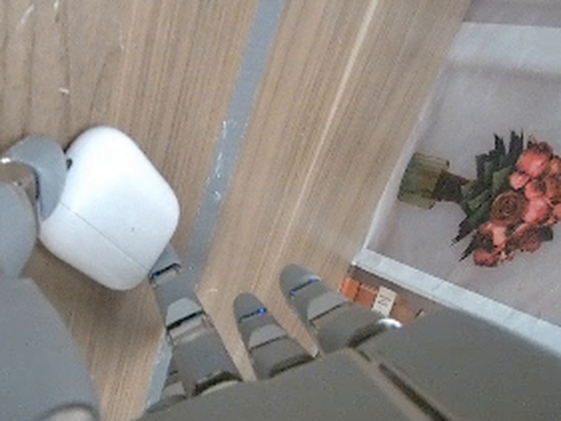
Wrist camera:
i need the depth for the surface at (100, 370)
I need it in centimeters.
19.8 centimeters.
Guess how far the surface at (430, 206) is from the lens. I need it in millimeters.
448 millimeters.
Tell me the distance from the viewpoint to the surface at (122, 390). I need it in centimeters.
22.1 centimeters.
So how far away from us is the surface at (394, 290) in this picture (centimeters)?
46.5 centimeters.
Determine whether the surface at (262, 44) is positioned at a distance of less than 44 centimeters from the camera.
Yes.
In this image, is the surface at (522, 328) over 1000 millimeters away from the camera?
No.
